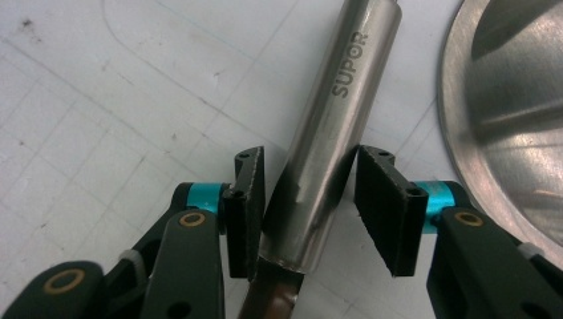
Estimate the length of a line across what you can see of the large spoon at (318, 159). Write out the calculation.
True size ~ 2.1 cm
Edges: (290, 149), (350, 170)
Size in pixels = sqrt((350 - 290)**2 + (170 - 149)**2) = 64 px
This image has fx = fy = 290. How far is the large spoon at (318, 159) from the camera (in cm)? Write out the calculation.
Distance = focal length * true size / size in pixels = 290 * 2.1 / 64 = 9.5 cm
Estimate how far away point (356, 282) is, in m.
0.11
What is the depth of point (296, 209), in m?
0.09
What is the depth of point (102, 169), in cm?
11.6
